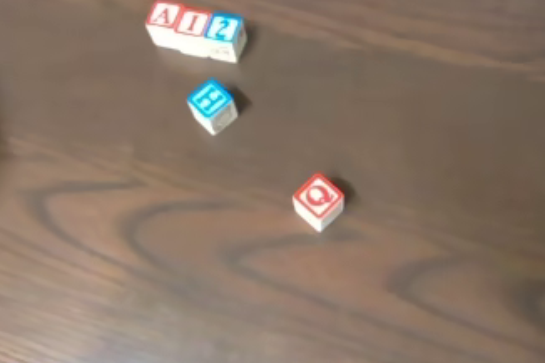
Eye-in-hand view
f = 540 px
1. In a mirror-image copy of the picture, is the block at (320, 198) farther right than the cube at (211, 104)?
no
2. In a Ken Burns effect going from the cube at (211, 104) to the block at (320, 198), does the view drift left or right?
right
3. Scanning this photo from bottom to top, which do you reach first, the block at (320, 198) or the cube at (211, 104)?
the block
